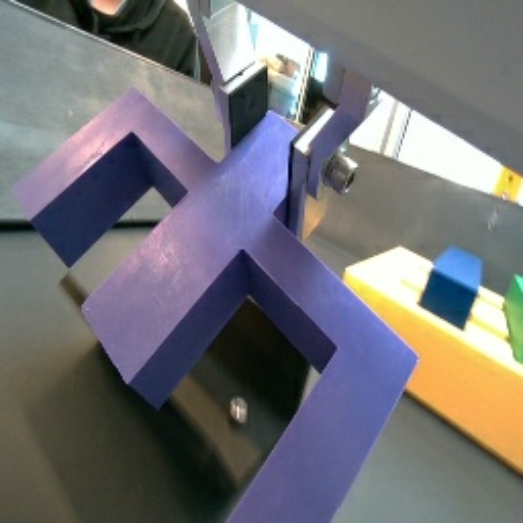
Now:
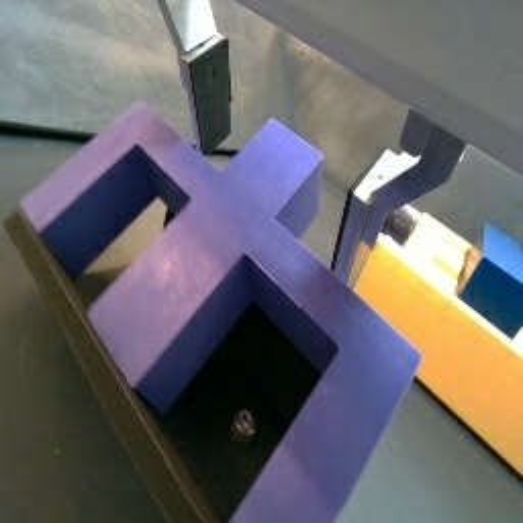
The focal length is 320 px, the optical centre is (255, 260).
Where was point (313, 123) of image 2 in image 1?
hidden
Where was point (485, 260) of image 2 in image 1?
[434, 270]
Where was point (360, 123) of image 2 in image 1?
hidden
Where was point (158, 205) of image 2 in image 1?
hidden
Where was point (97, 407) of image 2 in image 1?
[123, 413]
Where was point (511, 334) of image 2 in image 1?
[463, 327]
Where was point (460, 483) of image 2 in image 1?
[431, 458]
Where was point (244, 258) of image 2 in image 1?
moved
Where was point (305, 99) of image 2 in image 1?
hidden
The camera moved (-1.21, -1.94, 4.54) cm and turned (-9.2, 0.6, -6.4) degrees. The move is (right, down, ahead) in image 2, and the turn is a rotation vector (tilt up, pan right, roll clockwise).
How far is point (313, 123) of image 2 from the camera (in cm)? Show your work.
Same point in image 1: hidden, so can't triangulate
Depth ≈ 57.2 cm
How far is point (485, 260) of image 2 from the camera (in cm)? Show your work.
Same point in image 1: (434, 270)
Lens distortion: small
Corrected for the turn = (434, 270) rotated by (9.2, -0.6, 6.4) degrees = (431, 238)
Disparity in x = 431 − 485 = -54 px
Pixels from centre = 431 − 255 = 176 px
Depth = (focal length × move right − pixels from centre × move ahead) ÷ disparity = (320 × (-1.21) − 176 × 4.54) ÷ (-54) = (-387.2 − 799.04) ÷ (-54) = -1186.24 ÷ (-54) = 22.0 cm
